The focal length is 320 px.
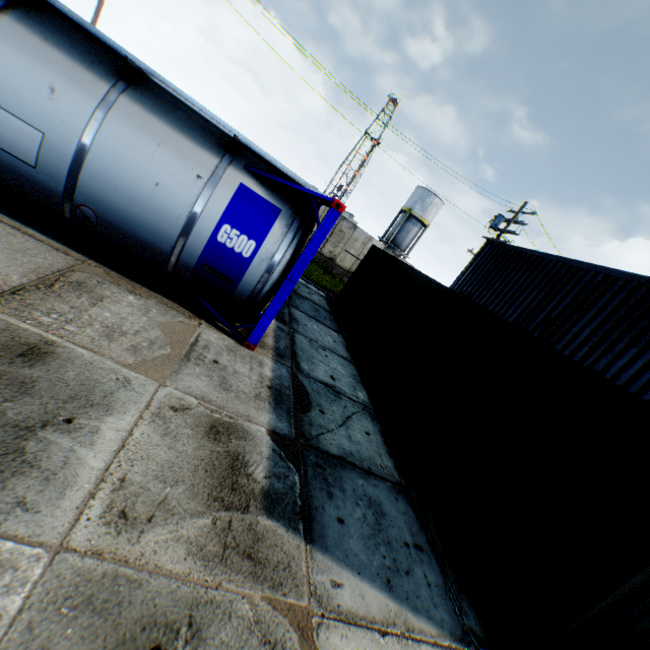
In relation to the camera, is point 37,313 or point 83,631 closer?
point 83,631

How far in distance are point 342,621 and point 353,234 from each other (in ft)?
69.6

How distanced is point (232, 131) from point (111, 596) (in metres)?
5.33

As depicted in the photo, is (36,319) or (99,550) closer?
(99,550)

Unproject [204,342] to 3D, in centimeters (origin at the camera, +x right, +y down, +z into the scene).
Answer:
(-195, 29, 527)

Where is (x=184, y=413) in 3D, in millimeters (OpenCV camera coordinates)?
(-1610, 1017, 3721)

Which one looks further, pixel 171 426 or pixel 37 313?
pixel 37 313

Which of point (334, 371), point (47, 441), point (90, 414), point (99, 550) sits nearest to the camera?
point (99, 550)

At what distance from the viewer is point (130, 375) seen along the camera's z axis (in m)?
3.73

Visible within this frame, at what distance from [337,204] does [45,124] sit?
163 inches

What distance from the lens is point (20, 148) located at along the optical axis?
448cm

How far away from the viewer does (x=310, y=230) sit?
5.62 metres

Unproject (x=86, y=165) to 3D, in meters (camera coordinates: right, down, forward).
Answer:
(-3.38, -2.27, 4.62)

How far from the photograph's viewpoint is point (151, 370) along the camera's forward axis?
13.2 feet

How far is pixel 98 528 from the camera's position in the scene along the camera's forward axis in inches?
91.4

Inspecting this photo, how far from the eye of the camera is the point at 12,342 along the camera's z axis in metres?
3.19

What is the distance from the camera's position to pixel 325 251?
22.3m

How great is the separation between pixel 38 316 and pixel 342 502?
13.7 ft

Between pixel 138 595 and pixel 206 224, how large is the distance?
4521mm

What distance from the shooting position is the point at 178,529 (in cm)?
263

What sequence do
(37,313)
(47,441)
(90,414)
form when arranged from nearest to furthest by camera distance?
(47,441), (90,414), (37,313)

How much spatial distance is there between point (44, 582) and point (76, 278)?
401 centimetres

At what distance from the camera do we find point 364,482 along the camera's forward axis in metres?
4.62
